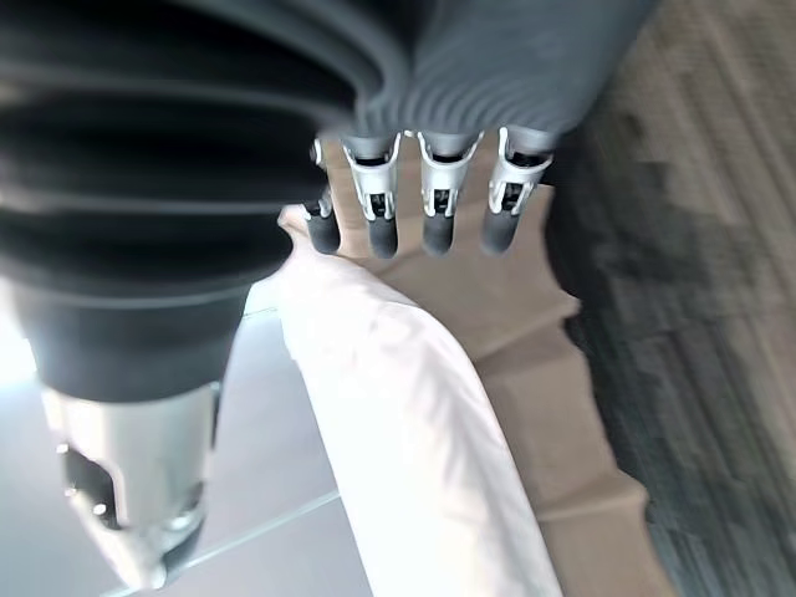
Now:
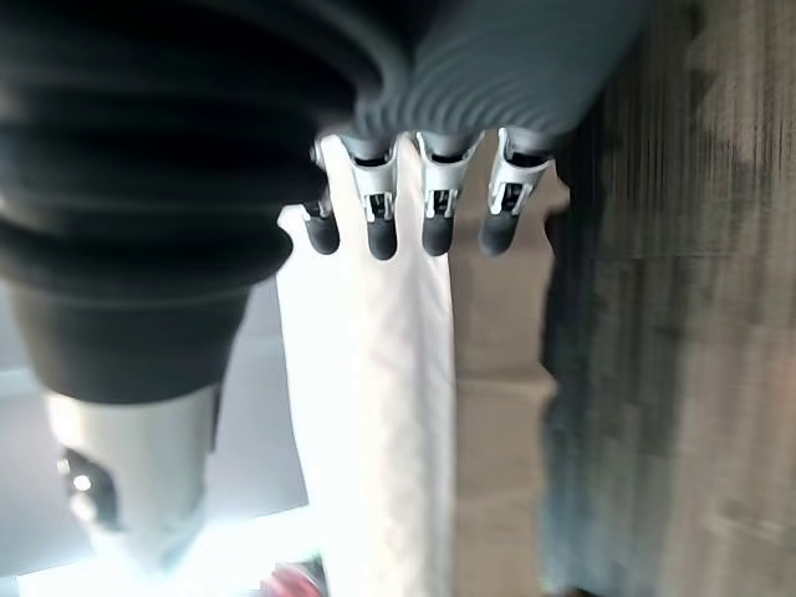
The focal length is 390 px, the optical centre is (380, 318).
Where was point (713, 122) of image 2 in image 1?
[685, 200]
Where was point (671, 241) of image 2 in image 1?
[694, 308]
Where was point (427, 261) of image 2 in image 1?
[467, 404]
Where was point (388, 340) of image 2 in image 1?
[455, 493]
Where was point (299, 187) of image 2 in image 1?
on the gripper
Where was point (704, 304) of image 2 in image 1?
[757, 360]
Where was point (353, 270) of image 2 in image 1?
[400, 430]
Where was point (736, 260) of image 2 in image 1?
[767, 312]
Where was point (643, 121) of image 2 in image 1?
[616, 212]
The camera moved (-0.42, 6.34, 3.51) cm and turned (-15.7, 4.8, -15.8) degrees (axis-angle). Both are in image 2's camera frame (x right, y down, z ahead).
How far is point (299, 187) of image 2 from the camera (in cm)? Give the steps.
Same point in image 1: it moves with the camera, so can't triangulate
Depth by eye ~ 7.1 cm
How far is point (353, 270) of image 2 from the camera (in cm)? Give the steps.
Same point in image 1: (400, 430)
Lens distortion: small
With the camera's turn undone = (400, 430) rotated by (15.7, -4.8, 15.8) degrees = (352, 318)
Shift in y = 318 - 270 = 48 px
Pixels from centre = 318 - 318 = 0 px
Depth = (focal length * move down - pixels from centre * move ahead) / shift = (390 * 6.34 - 0 * 3.51) / 48 = (2472.6 - 0) / 48 = 2472.6 / 48 = 51.5 cm
